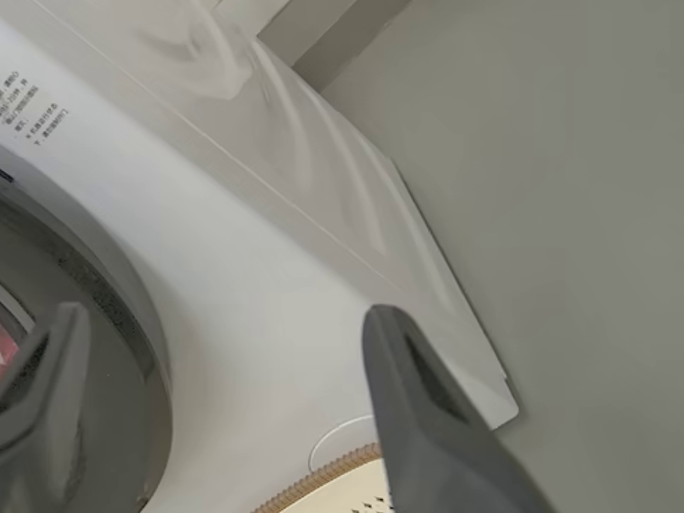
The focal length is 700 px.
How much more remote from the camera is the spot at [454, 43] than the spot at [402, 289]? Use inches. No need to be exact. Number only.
18

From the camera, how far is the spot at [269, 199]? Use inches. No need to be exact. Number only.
18

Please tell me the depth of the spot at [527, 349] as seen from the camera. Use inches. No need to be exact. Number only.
26

